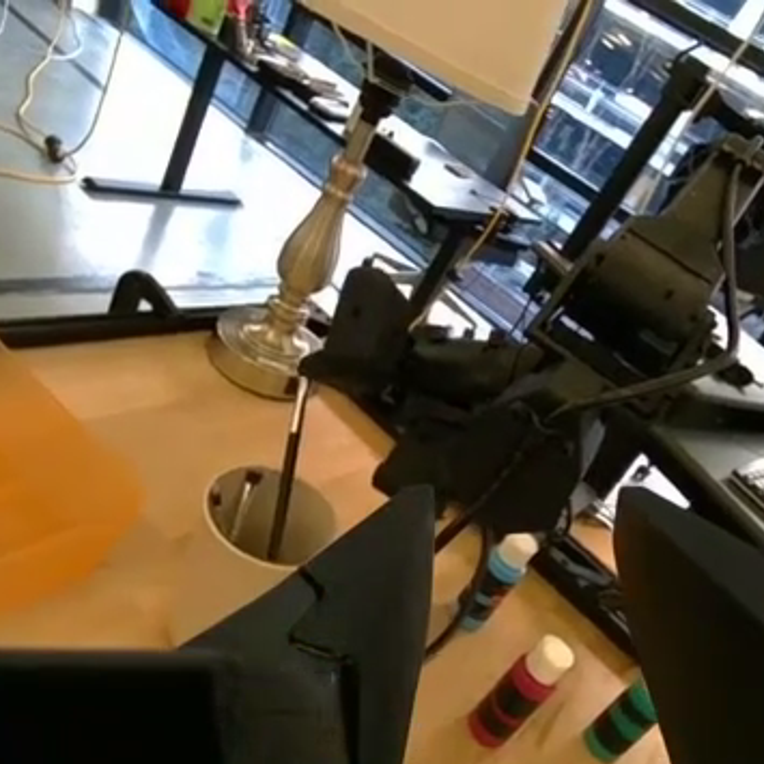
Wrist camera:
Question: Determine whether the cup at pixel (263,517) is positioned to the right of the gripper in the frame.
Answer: No

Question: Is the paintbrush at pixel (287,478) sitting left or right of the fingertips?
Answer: The paintbrush at pixel (287,478)? left.

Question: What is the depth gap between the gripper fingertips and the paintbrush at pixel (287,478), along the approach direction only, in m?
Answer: Approx. 0.313 m.

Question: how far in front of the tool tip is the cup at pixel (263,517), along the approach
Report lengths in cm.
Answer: 30.8 cm.

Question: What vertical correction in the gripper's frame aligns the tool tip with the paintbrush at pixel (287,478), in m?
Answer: The gripper should go 0.152 m down.

